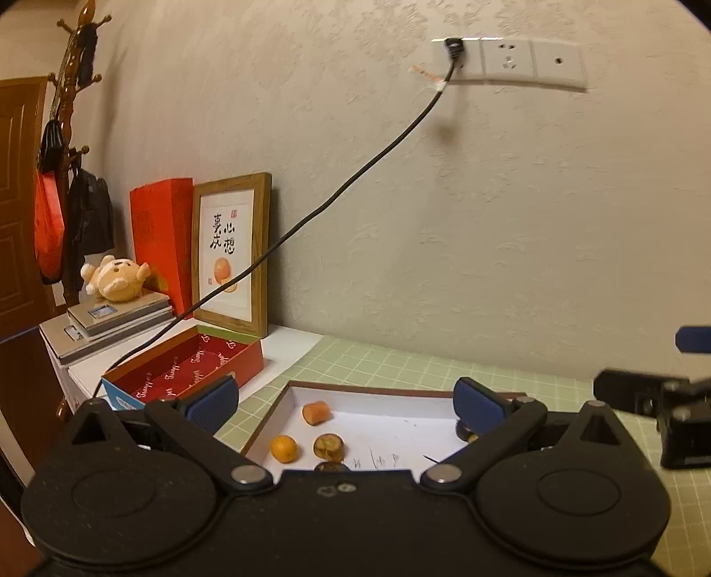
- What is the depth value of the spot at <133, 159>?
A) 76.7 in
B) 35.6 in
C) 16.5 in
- B
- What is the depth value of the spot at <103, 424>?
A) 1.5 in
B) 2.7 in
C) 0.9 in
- B
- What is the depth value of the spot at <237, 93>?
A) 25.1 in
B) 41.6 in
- A
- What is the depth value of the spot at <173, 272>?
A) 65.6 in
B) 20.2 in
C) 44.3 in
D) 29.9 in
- D
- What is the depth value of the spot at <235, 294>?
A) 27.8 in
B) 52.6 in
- A
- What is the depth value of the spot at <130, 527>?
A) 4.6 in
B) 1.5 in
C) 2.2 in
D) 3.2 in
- B
